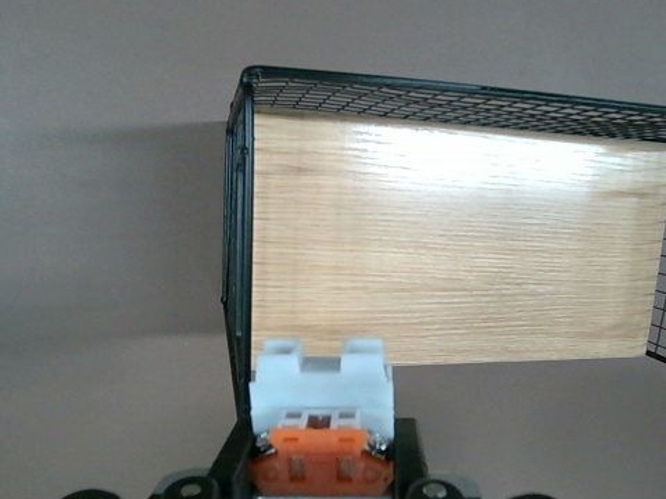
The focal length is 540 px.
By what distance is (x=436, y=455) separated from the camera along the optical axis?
534mm

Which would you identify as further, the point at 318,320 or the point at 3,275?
the point at 3,275

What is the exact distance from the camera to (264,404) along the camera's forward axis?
14.3cm

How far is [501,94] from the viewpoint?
23.1 centimetres

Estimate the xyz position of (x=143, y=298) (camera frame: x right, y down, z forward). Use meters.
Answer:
(-0.159, 0.042, 0.457)

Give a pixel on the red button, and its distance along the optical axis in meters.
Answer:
[322, 435], 0.134 meters

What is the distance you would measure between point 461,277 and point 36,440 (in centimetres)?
37.8

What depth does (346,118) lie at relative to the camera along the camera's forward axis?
31.3 cm

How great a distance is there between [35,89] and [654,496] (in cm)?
75.3

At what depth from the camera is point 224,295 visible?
0.460 meters

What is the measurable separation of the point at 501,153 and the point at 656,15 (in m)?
0.324

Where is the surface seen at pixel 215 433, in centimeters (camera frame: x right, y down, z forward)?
(-10.6, 16.6, 48.6)

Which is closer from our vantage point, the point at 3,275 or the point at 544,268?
the point at 544,268

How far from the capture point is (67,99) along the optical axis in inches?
16.74

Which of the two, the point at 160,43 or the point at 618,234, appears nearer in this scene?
the point at 618,234

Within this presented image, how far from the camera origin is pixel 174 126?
0.443 metres

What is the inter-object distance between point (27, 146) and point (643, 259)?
0.466 metres

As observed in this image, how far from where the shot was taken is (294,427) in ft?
0.448
